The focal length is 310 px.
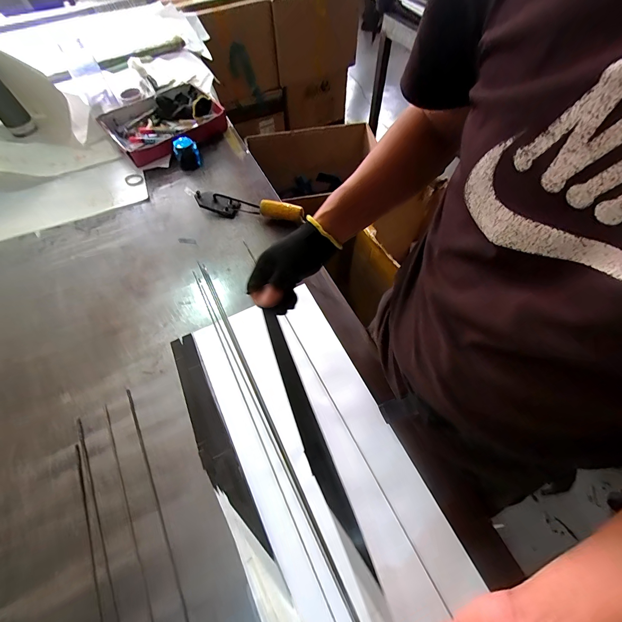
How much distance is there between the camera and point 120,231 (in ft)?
2.416

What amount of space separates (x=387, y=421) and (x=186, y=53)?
1.536 metres

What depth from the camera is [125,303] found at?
643 millimetres

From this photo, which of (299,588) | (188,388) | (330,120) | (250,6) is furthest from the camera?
(330,120)

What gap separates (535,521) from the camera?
362mm

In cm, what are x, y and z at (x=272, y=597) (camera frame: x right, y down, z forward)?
(-5.1, 37.8, 40.6)

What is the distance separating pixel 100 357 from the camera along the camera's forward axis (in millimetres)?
572

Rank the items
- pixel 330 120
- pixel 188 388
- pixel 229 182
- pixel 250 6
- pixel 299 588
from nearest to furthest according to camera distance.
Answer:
pixel 299 588 < pixel 188 388 < pixel 229 182 < pixel 250 6 < pixel 330 120

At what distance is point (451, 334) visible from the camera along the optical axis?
0.290 metres

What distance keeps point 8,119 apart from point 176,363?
106.8 cm

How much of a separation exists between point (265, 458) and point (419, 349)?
318 millimetres

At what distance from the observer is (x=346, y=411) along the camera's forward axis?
0.519 m

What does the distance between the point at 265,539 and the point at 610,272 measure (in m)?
0.497

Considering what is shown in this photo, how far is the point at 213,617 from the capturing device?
405mm

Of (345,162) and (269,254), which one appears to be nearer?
(269,254)

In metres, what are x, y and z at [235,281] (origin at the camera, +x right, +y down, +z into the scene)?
(-0.162, -0.064, 0.662)

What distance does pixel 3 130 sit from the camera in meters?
0.951

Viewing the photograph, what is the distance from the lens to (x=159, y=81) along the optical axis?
106.4 centimetres

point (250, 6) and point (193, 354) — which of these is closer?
point (193, 354)

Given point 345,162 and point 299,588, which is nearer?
point 299,588

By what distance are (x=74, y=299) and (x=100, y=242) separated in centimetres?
17.2

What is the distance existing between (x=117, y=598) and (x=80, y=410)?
0.281 meters

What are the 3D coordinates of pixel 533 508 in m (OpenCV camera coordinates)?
(0.266, 0.236, 0.368)
